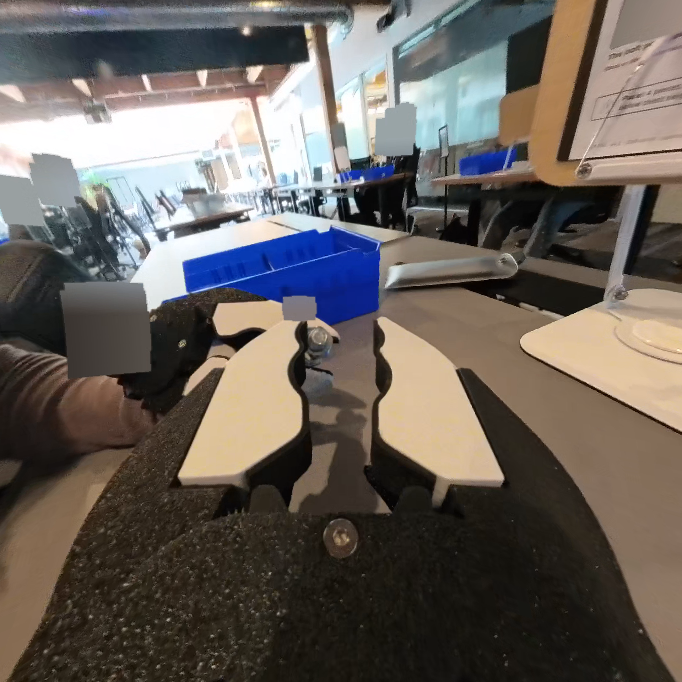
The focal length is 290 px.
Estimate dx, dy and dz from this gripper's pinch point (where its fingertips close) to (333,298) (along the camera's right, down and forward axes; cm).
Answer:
(-1.0, -4.9, 25.8)

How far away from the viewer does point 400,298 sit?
18.37 inches

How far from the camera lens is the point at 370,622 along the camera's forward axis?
4.0cm

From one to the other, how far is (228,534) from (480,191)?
2.22 metres

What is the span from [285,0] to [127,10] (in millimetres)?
1832

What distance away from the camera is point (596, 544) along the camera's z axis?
5.1 centimetres

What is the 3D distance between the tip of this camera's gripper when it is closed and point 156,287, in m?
0.79

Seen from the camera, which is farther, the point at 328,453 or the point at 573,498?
the point at 328,453

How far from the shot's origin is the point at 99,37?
3414mm

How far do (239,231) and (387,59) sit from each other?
5549mm

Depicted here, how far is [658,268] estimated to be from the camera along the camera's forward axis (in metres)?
1.96

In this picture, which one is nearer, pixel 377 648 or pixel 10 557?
pixel 377 648

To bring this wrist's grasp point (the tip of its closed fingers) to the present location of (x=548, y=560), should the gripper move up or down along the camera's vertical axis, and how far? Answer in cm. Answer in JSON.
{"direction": "down", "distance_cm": 4.8}

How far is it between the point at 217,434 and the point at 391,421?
0.04 m

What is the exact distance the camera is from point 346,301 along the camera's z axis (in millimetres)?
411

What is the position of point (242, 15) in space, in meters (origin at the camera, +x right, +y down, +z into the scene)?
(-1.211, -3.989, 3.502)

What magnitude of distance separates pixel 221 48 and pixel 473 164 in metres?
4.25

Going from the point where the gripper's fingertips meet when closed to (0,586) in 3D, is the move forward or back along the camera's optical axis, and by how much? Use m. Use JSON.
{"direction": "forward", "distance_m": 0.047}

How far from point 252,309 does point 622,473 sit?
26.5cm

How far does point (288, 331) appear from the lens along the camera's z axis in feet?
0.37

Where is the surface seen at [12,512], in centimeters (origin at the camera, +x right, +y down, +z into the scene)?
(-27.3, 14.2, 23.7)

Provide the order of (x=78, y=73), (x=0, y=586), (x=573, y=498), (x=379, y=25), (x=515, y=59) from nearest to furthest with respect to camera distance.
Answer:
(x=573, y=498)
(x=0, y=586)
(x=515, y=59)
(x=78, y=73)
(x=379, y=25)

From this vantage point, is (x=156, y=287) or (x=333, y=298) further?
(x=156, y=287)

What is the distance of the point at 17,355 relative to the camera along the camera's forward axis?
286 millimetres

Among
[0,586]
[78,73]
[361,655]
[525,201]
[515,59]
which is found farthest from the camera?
[78,73]

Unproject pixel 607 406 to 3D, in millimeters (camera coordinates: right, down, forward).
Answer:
(214, 52, 230)

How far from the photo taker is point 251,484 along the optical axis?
0.204 ft
